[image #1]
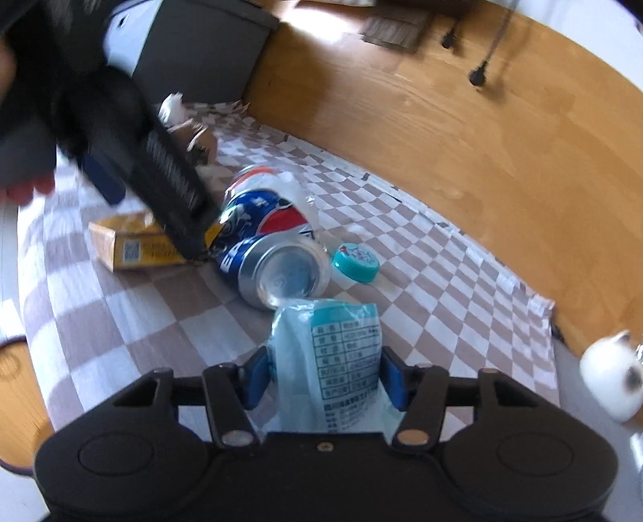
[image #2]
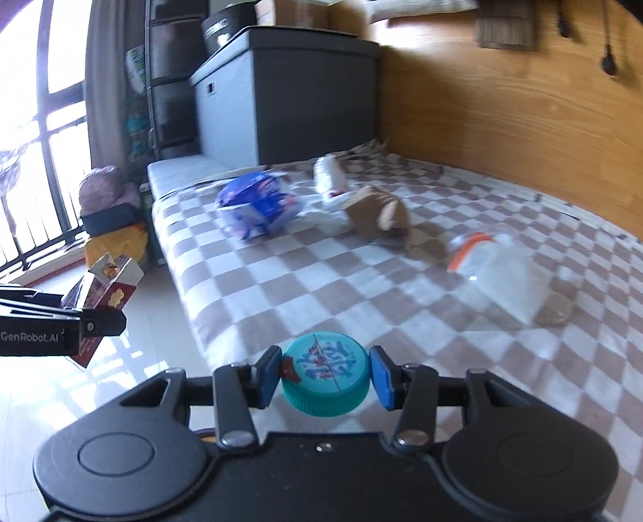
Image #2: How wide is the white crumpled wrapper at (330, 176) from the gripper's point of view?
Around 0.050 meters, I'd say.
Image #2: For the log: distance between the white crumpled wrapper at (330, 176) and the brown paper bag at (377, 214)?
About 0.129 meters.
